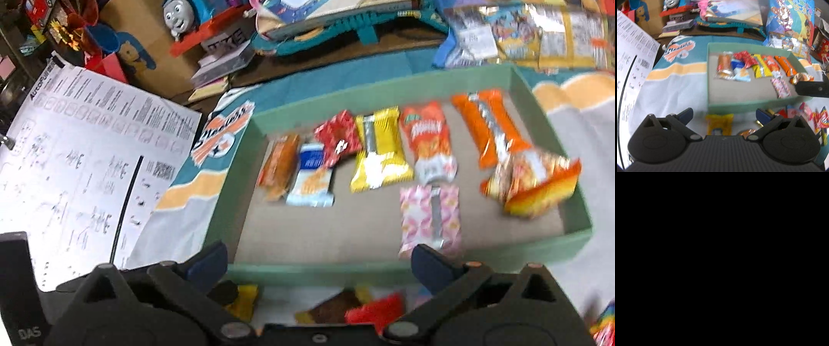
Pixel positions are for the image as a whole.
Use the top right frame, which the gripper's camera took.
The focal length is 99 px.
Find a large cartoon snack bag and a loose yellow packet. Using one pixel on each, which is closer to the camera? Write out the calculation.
Large cartoon snack bag: pixel (793, 25), depth ≈ 36.3 cm
Loose yellow packet: pixel (719, 123), depth ≈ 19.9 cm
Depths: 19.9 < 36.3
Answer: loose yellow packet
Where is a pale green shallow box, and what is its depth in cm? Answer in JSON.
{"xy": [744, 46], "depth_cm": 34.8}
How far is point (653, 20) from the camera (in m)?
0.408
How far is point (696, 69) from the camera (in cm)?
31.8
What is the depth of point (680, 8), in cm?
37.0
